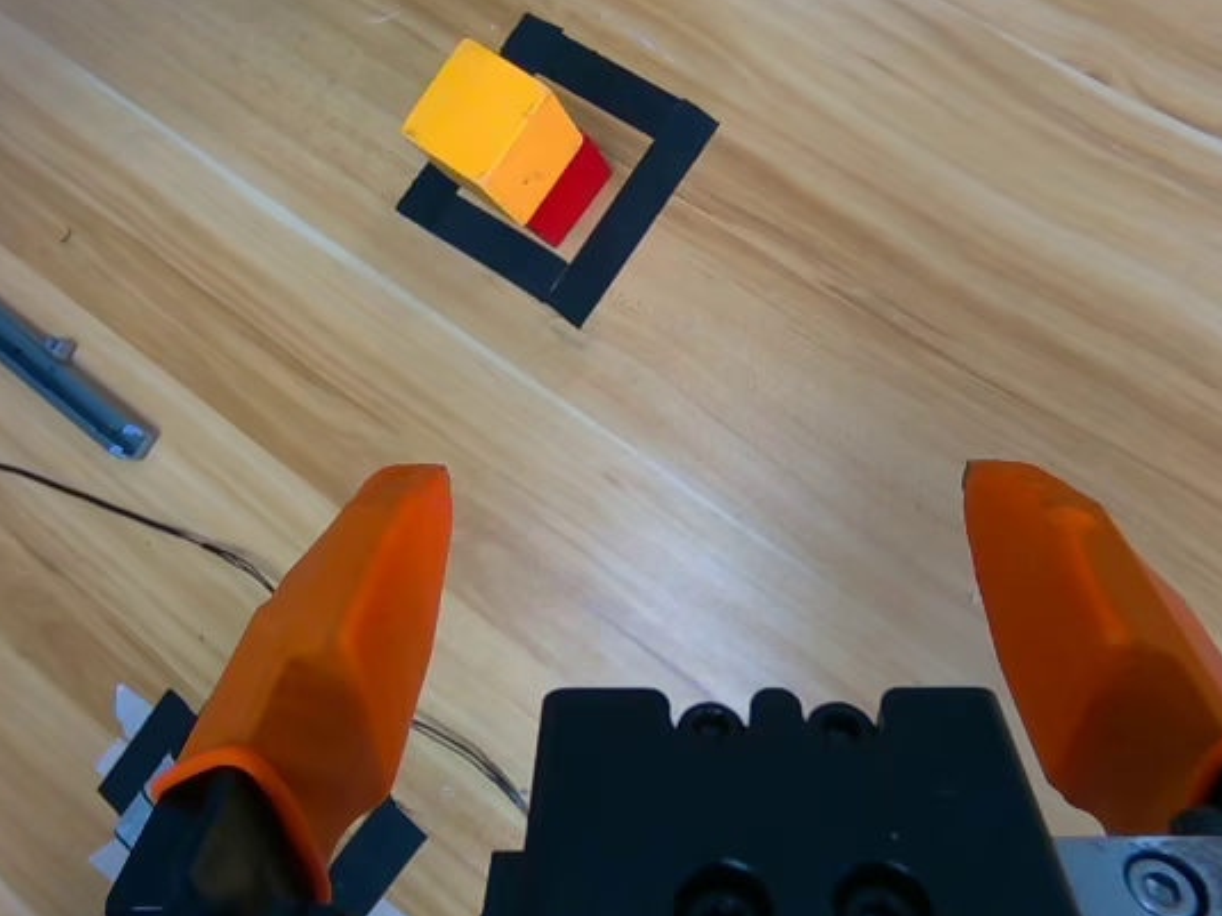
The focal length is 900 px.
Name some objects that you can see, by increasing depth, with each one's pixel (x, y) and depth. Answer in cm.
yellow block: [483, 119]; 30.0 cm
red block: [588, 170]; 35.3 cm

